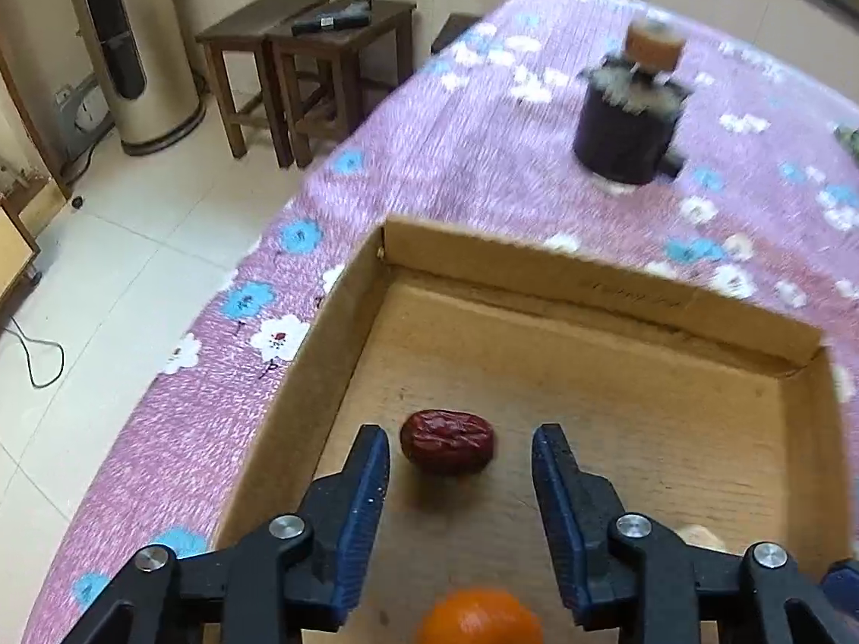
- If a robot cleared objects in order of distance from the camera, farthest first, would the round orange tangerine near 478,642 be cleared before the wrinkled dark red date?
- no
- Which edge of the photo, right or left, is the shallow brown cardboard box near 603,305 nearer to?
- right
